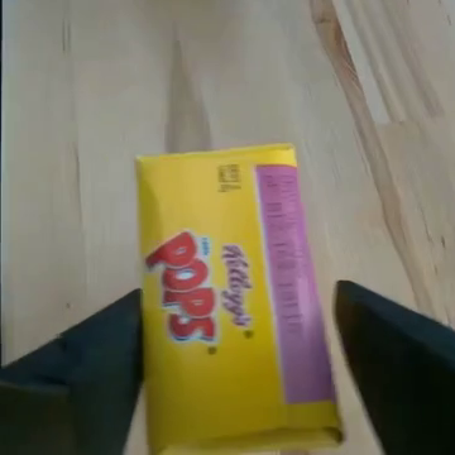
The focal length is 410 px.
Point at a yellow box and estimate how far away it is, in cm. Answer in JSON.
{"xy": [238, 370], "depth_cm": 8.1}
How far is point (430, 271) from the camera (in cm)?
20.9
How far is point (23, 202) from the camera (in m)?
0.251
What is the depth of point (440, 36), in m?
0.249
